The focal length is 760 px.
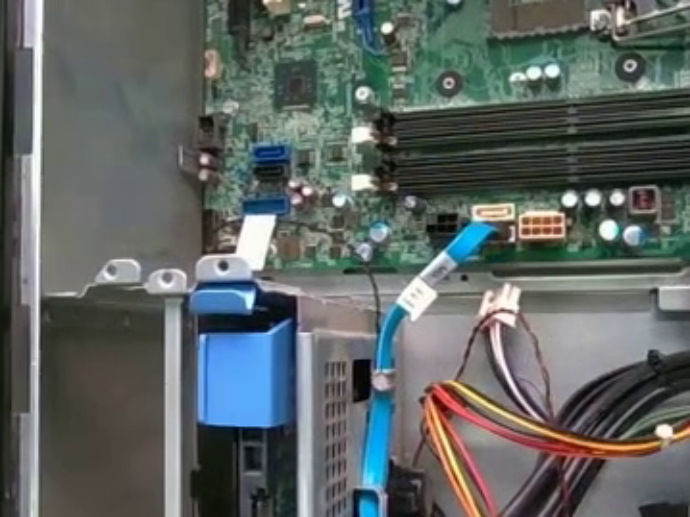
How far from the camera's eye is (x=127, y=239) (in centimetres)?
31.9

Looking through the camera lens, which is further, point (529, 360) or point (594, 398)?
point (529, 360)

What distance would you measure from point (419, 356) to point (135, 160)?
15.3 centimetres

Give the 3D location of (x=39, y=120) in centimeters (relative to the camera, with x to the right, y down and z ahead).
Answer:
(-9.1, -4.1, 22.7)

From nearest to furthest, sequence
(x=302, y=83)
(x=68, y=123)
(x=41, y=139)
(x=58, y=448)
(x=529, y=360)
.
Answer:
(x=41, y=139) < (x=58, y=448) < (x=68, y=123) < (x=529, y=360) < (x=302, y=83)

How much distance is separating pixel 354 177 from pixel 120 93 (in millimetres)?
104

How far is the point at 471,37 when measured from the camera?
35.0cm

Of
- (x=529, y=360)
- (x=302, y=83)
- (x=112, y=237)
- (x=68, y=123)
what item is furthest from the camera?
(x=302, y=83)

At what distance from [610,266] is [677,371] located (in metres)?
0.07

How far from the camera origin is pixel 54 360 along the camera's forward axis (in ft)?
0.85

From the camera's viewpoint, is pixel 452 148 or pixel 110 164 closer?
pixel 110 164

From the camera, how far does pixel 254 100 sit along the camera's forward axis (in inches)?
14.79

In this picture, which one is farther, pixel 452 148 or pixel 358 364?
pixel 452 148

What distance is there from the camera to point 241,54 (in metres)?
0.37

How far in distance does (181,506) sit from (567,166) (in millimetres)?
210

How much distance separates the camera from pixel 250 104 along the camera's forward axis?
37.6cm

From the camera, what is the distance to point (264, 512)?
0.21 metres

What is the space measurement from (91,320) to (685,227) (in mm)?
240

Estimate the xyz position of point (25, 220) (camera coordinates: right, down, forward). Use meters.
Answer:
(-0.095, -0.011, 0.224)

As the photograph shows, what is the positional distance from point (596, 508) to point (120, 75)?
0.901 feet

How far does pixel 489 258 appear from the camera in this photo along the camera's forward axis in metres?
0.34

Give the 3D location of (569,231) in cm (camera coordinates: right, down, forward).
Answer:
(9.5, -1.1, 32.8)

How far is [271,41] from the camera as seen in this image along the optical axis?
0.38 meters
